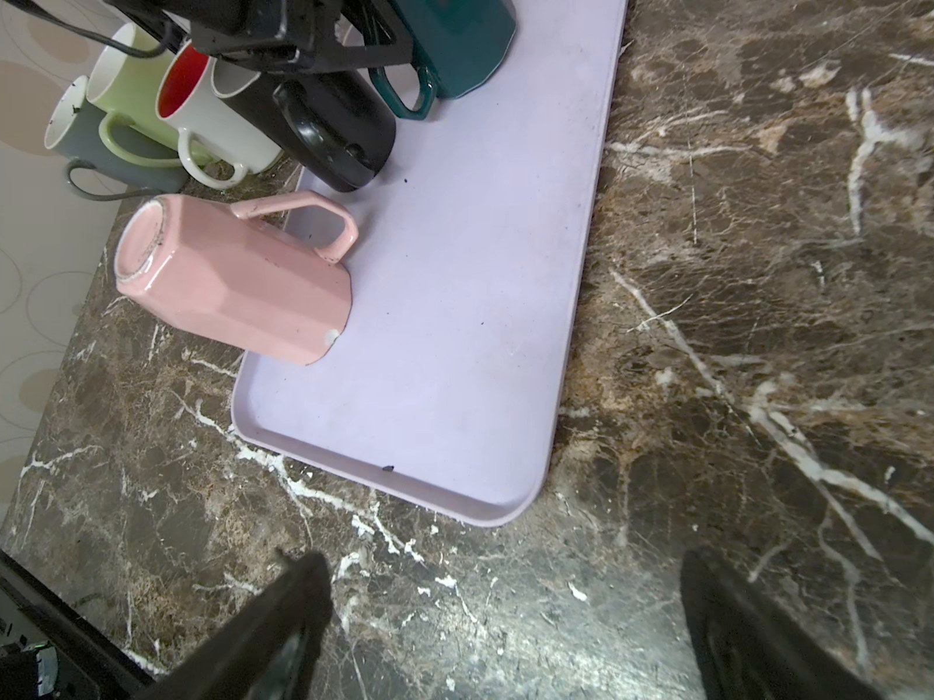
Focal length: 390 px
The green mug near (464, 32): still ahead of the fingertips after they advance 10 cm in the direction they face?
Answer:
Yes.
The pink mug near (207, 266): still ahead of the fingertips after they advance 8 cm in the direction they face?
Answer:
Yes.
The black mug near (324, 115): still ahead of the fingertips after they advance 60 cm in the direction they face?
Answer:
No.
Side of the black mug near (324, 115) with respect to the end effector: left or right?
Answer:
left
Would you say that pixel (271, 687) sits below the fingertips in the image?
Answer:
Yes.
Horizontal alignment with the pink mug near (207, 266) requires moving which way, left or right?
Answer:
left
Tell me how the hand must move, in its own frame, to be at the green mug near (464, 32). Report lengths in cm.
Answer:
2.6 left, 14.5 up and 25.9 forward
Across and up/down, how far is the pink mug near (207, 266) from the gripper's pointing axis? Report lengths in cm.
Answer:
16.3 left and 2.8 up
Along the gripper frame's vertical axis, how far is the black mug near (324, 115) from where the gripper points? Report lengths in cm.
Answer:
9.9 up
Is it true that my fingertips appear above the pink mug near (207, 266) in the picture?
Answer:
No.
